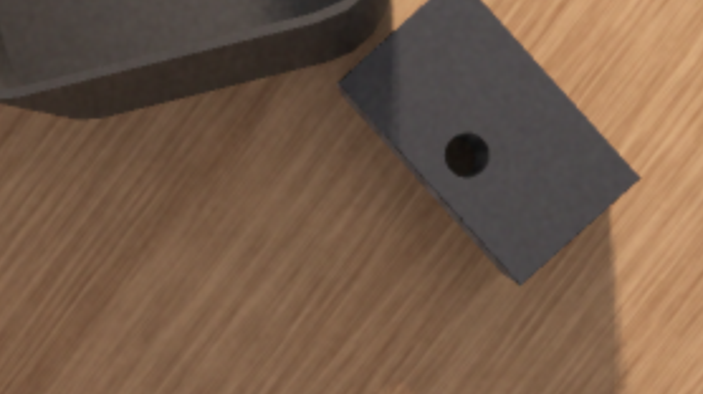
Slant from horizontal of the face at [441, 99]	0 degrees
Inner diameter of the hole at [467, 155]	0.5 in
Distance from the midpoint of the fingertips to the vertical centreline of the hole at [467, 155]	2.2 in
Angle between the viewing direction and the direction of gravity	1 degree
